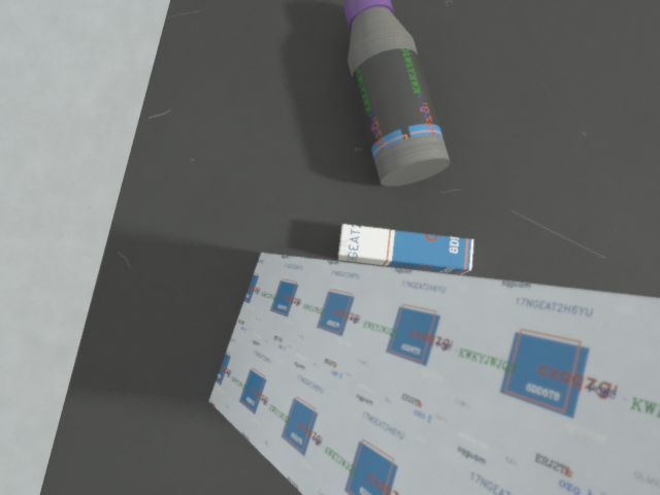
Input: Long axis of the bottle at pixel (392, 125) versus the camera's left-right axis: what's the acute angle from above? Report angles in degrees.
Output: 76
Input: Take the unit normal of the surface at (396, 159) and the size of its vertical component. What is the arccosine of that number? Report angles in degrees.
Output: 36
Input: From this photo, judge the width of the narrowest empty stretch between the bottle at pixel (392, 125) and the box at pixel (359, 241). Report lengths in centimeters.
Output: 3.0
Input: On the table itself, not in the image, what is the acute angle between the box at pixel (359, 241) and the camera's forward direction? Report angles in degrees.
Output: 78
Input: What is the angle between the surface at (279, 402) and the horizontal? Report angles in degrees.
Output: 55
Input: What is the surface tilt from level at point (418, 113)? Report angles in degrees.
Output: 17
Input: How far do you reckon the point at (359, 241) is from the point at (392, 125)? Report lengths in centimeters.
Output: 7.0
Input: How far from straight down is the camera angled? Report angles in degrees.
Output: 10
